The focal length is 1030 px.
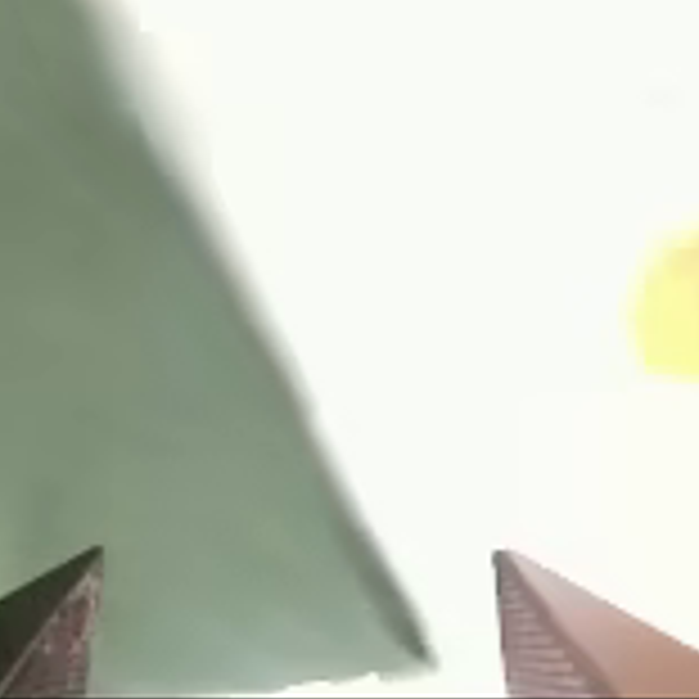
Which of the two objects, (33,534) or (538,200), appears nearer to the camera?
(538,200)

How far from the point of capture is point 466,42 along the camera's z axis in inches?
8.28

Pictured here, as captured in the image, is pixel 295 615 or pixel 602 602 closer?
pixel 602 602

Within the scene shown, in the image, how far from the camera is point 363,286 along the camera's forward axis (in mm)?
240

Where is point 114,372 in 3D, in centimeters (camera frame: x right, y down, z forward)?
(-6.4, 0.6, 27.8)

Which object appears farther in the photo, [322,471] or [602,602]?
[322,471]

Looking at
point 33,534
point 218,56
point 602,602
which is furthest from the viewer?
point 33,534

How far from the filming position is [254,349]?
0.26 m

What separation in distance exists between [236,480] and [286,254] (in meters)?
0.07

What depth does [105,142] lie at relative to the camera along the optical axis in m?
0.25

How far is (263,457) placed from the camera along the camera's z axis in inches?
10.69

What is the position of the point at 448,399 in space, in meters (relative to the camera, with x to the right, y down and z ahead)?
(0.023, 0.012, 0.244)

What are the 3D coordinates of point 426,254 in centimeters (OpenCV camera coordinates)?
(1.7, -2.1, 23.1)

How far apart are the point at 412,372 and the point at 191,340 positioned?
59 mm

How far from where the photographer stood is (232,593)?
11.69 inches

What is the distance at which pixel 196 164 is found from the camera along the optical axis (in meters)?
0.24

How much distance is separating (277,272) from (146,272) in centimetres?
3.7

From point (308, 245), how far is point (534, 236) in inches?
2.06

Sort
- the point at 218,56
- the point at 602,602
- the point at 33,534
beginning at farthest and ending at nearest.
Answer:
the point at 33,534 → the point at 218,56 → the point at 602,602

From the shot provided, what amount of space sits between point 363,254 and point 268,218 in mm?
24

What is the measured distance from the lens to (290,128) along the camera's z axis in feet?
0.76

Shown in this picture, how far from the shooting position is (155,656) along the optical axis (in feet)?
1.05

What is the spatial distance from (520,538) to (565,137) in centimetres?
9.8
